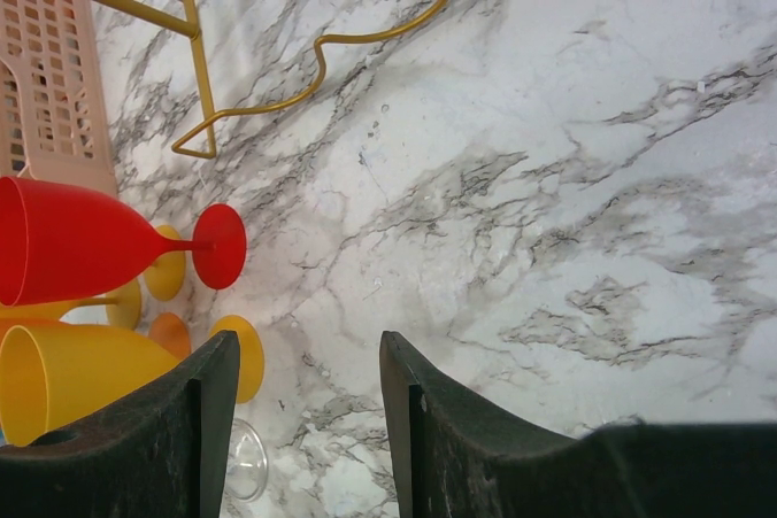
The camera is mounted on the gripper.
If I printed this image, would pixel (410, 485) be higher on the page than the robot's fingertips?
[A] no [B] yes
A

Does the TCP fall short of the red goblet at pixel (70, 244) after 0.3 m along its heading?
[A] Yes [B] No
B

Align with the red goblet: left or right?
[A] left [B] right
A

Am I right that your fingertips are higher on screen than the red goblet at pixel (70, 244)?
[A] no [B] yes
A

